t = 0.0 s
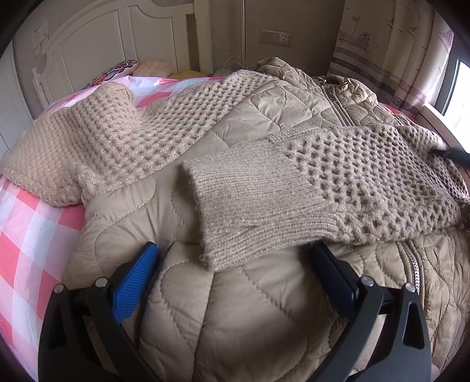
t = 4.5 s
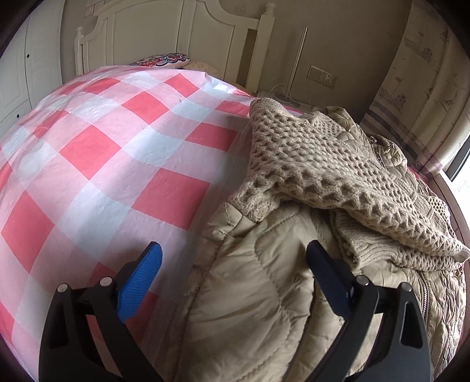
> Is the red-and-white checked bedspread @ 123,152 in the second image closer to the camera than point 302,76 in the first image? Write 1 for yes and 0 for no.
1
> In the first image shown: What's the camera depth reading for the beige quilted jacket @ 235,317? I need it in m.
0.071
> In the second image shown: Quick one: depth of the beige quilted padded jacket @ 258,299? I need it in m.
0.084
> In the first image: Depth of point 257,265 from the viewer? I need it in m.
0.088
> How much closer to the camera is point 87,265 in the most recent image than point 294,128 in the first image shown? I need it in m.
0.089
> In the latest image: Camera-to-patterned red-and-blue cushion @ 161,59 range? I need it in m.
0.596
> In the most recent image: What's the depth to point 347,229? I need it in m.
0.120
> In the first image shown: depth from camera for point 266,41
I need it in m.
0.705
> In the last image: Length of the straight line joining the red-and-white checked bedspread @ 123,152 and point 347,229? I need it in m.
0.217
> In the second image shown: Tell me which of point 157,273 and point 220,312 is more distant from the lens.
point 157,273
